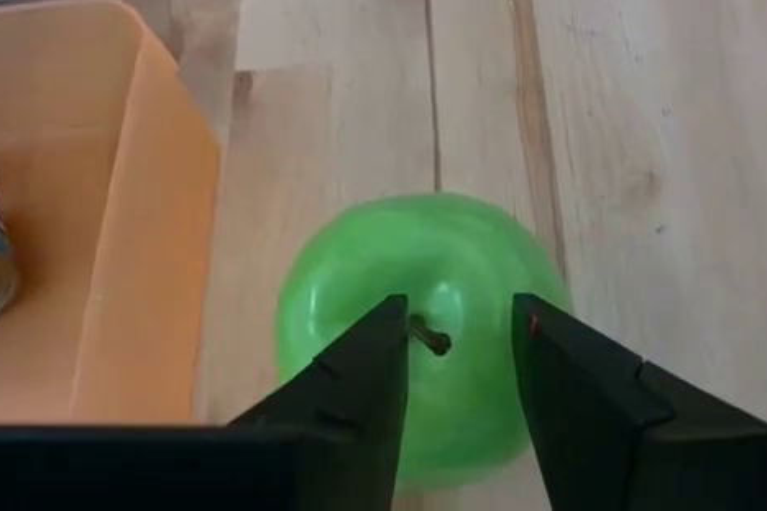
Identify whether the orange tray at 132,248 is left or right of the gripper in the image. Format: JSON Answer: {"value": "left"}
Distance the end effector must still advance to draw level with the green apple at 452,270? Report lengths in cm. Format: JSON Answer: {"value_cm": 1.3}
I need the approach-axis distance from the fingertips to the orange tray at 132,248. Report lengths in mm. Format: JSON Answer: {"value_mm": 40}
